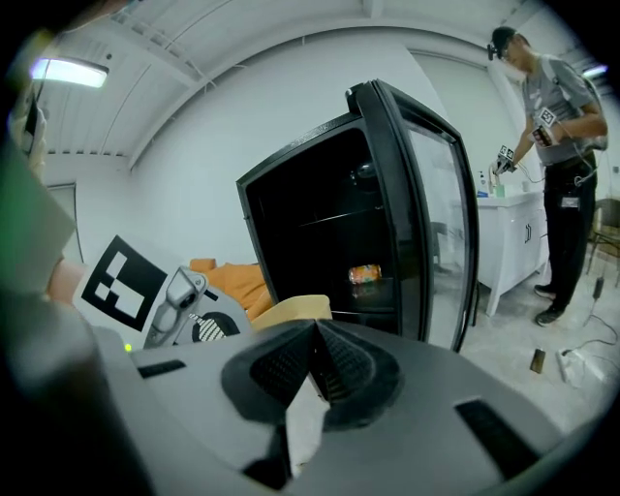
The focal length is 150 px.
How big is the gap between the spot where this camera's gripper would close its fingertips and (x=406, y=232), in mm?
160

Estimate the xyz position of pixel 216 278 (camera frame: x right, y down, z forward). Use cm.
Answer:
(-86.9, 28.6, 116.4)

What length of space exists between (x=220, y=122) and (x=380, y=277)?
6.105ft

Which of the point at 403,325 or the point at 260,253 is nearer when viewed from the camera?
the point at 403,325

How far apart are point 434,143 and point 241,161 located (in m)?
1.32

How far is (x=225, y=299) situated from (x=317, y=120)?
1278 mm

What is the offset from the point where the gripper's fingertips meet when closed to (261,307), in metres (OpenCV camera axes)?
(-0.272, 0.273, 0.621)

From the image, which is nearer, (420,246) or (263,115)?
(420,246)

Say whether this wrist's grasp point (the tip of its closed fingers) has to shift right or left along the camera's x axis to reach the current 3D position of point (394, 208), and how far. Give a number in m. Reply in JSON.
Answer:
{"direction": "right", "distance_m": 0.114}

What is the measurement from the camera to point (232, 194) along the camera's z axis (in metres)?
1.15

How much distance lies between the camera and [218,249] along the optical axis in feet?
4.28

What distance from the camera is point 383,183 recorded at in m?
0.18

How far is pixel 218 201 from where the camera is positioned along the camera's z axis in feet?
3.92

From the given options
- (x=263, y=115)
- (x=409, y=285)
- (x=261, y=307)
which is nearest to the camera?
(x=409, y=285)

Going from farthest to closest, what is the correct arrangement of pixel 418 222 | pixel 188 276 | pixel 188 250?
pixel 188 250 → pixel 418 222 → pixel 188 276

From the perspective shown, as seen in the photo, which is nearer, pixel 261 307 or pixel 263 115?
pixel 261 307

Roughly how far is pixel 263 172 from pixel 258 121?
1.18m

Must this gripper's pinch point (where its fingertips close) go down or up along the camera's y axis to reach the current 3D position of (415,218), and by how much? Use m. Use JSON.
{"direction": "up", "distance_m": 0.087}

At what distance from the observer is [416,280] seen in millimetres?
174

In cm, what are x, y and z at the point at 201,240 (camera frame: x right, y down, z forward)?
(-119.1, -6.4, 133.5)

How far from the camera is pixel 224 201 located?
118.5 centimetres

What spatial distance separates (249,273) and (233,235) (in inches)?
16.21

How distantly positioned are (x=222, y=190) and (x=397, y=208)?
4.741 ft

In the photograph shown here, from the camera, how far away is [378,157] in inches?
6.63

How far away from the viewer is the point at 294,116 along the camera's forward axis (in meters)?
0.93

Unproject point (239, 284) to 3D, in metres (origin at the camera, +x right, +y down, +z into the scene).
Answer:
(-0.577, 0.296, 1.063)

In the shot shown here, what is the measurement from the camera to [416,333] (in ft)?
0.61
